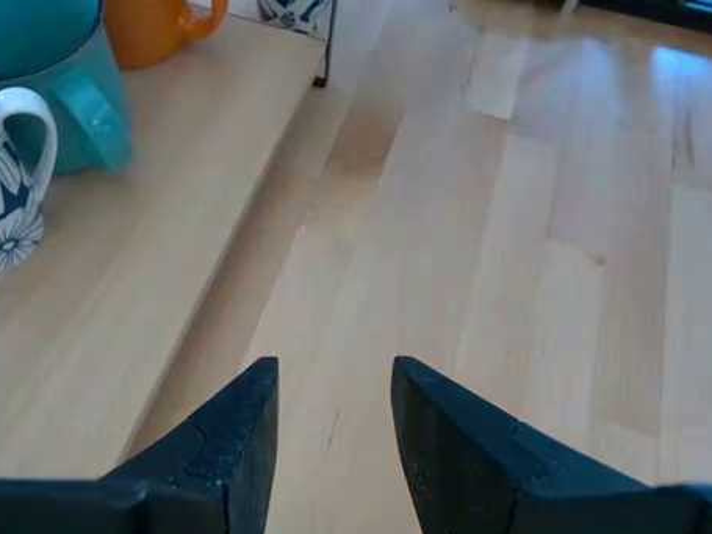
[request] If the camera image were mistakenly flipped horizontally, would the orange mug located at (151, 25) appear to the left or right of the gripper?
[a] right [b] left
[reply] a
[request] If x-coordinates increased from the right edge toward the left edge, would the orange mug located at (151, 25) have a higher x-coordinate than the teal mug located at (28, 44)?
[a] no [b] yes
[reply] a
